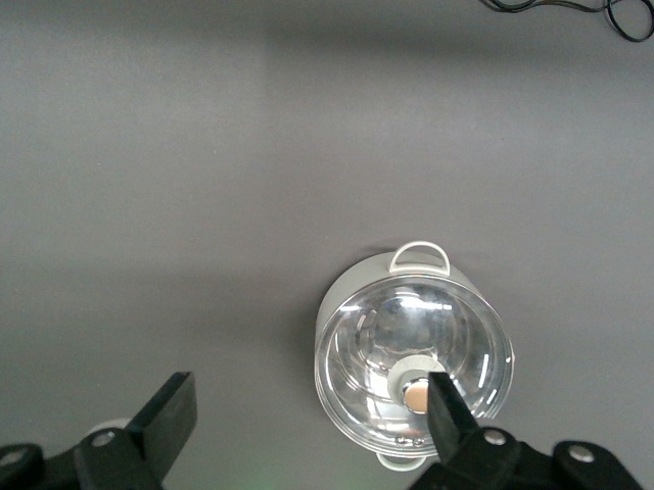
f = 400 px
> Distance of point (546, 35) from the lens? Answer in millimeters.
527 millimeters
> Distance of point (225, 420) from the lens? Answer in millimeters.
642 millimeters
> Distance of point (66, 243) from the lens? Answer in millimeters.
588 millimeters
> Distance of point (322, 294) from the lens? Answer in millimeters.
598 millimeters
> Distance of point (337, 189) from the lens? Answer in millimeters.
568 millimeters
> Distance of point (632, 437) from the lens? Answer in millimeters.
638 millimeters
